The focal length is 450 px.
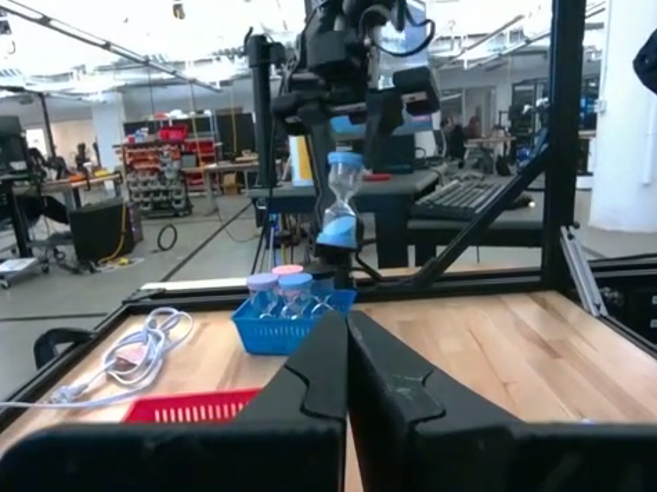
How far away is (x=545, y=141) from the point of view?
709 millimetres

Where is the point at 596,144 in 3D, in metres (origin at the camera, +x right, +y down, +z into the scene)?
(2.206, -0.838, 3.782)

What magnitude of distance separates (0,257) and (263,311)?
4.46m

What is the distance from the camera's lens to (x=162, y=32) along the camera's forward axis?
4660mm

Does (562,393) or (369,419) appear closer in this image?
(369,419)

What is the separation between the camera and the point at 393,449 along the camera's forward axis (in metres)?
0.07

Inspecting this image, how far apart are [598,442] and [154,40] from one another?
5.46m

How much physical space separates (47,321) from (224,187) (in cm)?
292.7

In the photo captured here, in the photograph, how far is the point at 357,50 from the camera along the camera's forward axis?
46.7 centimetres

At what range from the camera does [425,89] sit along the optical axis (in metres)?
0.47

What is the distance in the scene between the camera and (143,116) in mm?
4966

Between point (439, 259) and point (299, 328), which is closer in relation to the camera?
point (299, 328)

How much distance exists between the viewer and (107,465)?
3.5 centimetres

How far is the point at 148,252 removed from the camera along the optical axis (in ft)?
14.34

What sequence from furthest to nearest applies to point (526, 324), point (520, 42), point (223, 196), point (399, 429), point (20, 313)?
point (223, 196) > point (520, 42) > point (20, 313) > point (526, 324) > point (399, 429)

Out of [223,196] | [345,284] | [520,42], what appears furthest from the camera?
[223,196]

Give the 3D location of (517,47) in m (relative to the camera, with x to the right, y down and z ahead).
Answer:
(1.877, -1.974, 4.536)

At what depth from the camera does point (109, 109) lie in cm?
485.7

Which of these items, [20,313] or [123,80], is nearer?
[20,313]

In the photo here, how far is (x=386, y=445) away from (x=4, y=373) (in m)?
2.82

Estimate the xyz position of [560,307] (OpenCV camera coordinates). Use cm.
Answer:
(34.7, 9.2, 68.3)

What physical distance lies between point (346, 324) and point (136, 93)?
5.53 meters

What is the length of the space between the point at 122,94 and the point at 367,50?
5.18m
